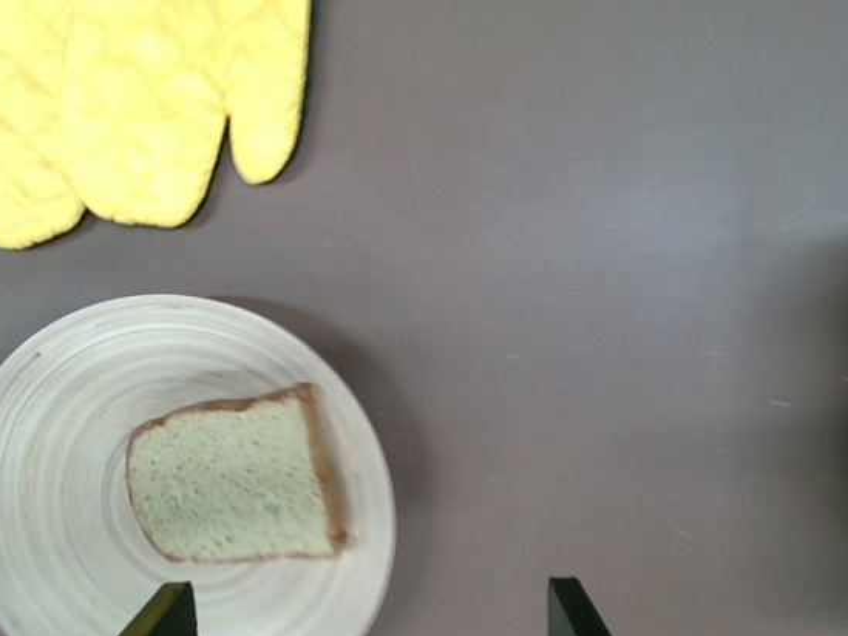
What lateral offset do the fingertips have to make up to be aligned with the bread near 230,482? Give it in cm. Positive means right. -> -10.7
What lateral offset do the fingertips have to make up to be aligned with the plate near 65,567? Give it in cm. Count right as positive. -> -23.6
how far forward must the claw go to be level with the bread near 230,482
Give it in cm. -> 23.0
